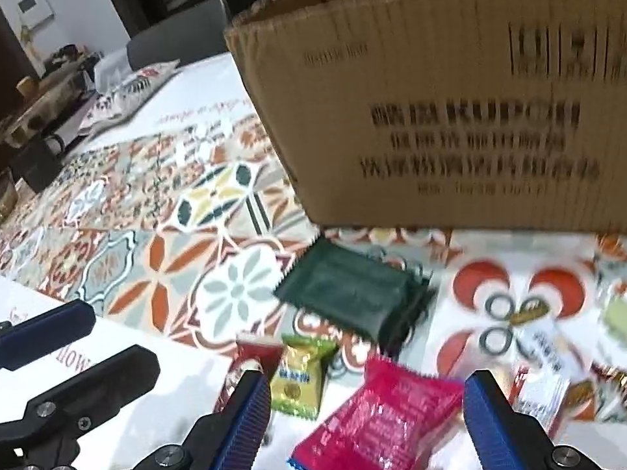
**Determine whether the dark green pouch at x=369, y=298 is narrower than 2.4 centimeters.**
no

**Which of the pink packet at x=366, y=457 or the dark green pouch at x=369, y=298 is the shorter distance from the camera? Use a full sentence.**
Between the dark green pouch at x=369, y=298 and the pink packet at x=366, y=457, the nearer to the camera turns out to be the pink packet.

